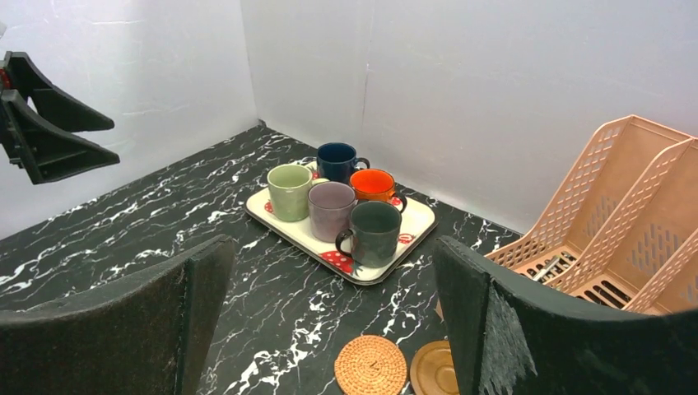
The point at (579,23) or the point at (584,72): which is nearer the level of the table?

the point at (584,72)

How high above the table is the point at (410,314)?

0.0cm

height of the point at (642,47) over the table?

35.9cm

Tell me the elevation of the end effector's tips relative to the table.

38.0cm

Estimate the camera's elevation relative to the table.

48.6cm

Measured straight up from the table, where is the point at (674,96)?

30.5cm

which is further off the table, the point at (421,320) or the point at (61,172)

the point at (61,172)

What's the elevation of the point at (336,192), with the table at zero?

8.2cm

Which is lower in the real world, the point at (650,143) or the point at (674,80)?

the point at (650,143)

